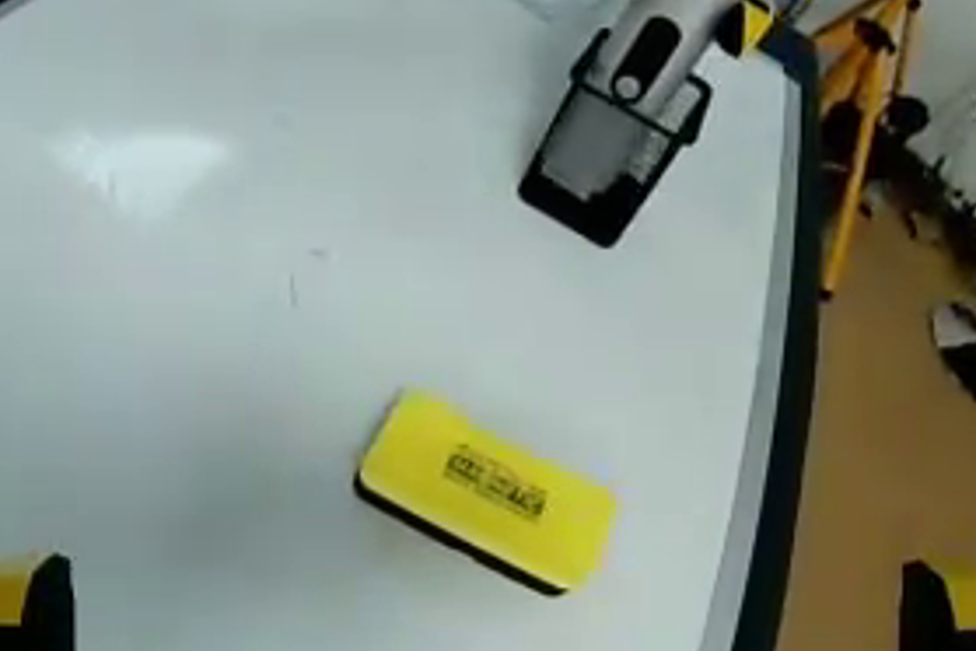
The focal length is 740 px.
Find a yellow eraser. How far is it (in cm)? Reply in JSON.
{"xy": [488, 491], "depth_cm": 30.5}
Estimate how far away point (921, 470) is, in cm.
152.6
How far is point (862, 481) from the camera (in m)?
1.454
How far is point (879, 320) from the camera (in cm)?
183.9
